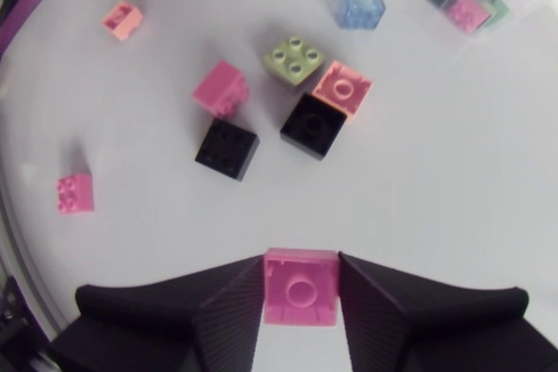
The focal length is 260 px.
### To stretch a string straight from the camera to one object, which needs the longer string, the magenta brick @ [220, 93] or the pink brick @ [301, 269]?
the magenta brick

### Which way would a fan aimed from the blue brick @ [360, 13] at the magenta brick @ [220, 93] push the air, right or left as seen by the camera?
left

